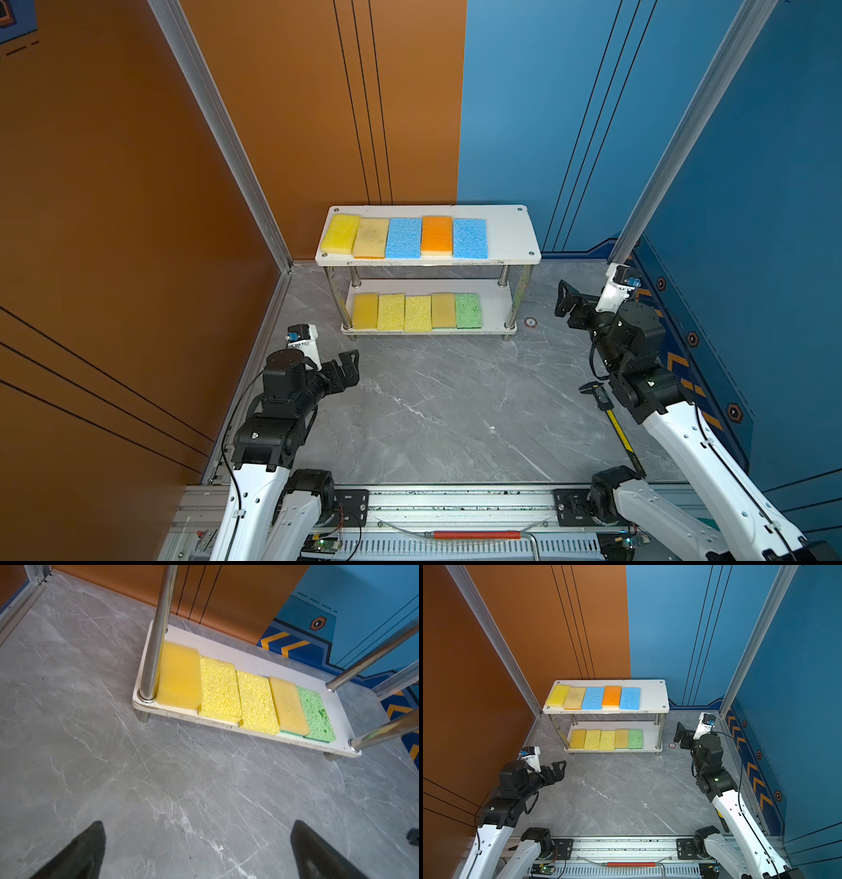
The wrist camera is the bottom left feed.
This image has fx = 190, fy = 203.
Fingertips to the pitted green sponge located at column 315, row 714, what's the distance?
15.7 in

